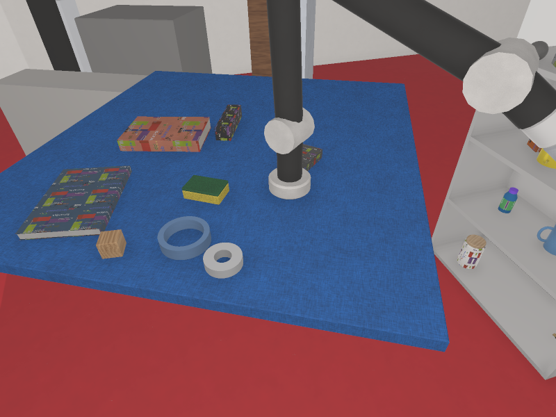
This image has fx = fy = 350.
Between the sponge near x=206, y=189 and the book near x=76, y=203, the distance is two hundred seventy-nine millimetres.
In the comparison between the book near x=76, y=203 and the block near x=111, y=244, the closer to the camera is the block.
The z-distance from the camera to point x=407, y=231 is six hundred ninety-nine millimetres.
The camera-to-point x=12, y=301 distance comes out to one thousand five hundred thirty-four millimetres.
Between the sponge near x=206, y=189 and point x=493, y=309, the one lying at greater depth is point x=493, y=309.
